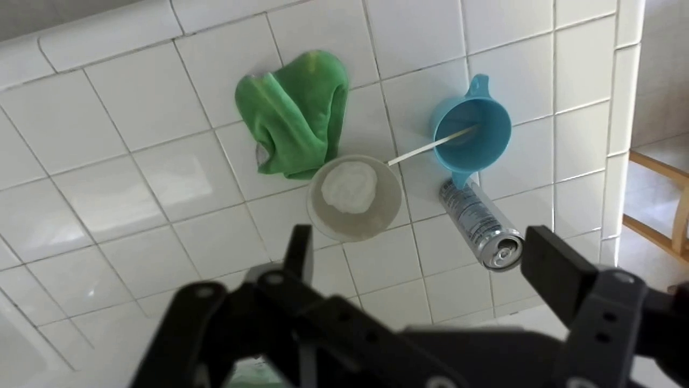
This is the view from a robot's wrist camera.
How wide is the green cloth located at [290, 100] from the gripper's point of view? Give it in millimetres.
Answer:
126
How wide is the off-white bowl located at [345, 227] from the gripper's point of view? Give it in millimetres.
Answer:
130
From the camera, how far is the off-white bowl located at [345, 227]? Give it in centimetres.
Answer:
55.1
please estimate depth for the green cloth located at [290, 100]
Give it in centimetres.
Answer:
47.4
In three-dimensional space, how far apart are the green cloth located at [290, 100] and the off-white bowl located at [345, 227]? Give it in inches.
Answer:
7.4
